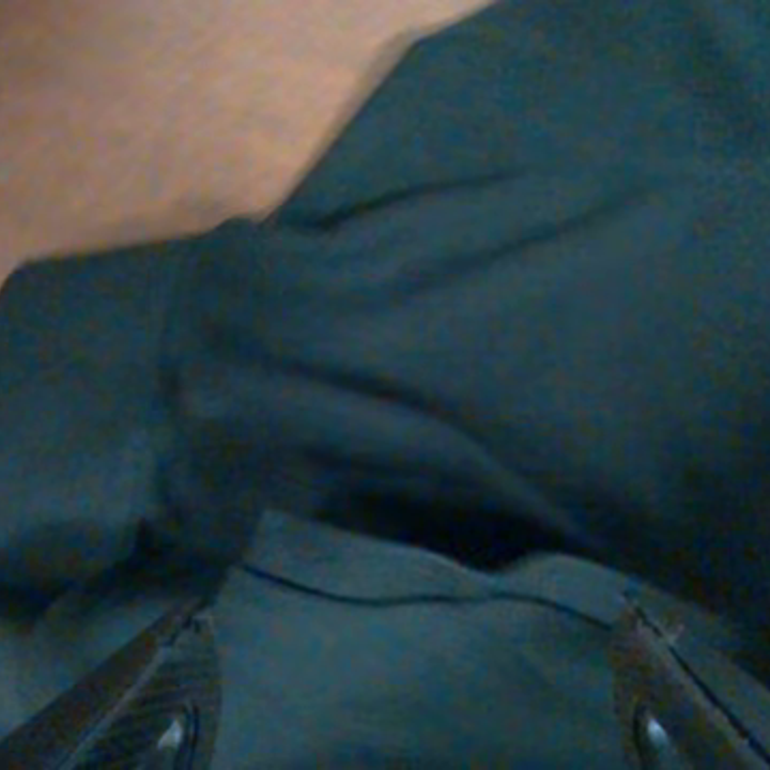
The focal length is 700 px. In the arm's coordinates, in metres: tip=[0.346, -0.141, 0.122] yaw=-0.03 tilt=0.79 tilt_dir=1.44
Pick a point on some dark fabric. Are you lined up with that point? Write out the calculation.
Dark fabric: at (625, 330)
Spot straight below the gripper: (375, 626)
Gap right in the picture ~ 0.087 m
Gap up in the picture ~ 0.103 m
Picture right, in the arm's axes = (cos(yaw), sin(yaw)) = (cos(-0.03), sin(-0.03)) = (1.000, -0.030)
Picture up, in the arm's axes = (-sin(yaw), cos(yaw)) = (0.030, 1.000)
Move = gap right * picture right + gap up * picture up = 0.087 * (1.000, -0.030) + 0.103 * (0.030, 1.000) = (0.090, 0.100) m
New position = tip + move = (0.346, -0.141) + (0.090, 0.100) = (0.436, -0.041) m
Length of the move = sqrt(0.090**2 + 0.100**2) = 0.135 m
Lined up (within 0.02 m)? 0.135 >= 0.02, so no
